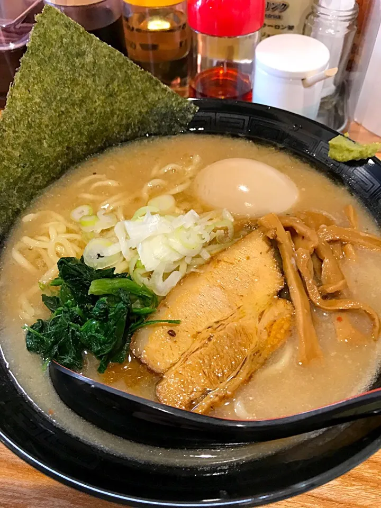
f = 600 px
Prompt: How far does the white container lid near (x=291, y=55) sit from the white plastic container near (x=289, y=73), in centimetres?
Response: 1.9 centimetres

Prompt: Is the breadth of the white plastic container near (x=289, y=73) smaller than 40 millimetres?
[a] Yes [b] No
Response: [b] No

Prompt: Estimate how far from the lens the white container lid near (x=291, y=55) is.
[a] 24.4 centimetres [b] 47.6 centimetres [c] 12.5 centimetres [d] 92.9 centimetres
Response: [b] 47.6 centimetres

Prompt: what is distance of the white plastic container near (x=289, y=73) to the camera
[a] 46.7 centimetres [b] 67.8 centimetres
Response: [a] 46.7 centimetres

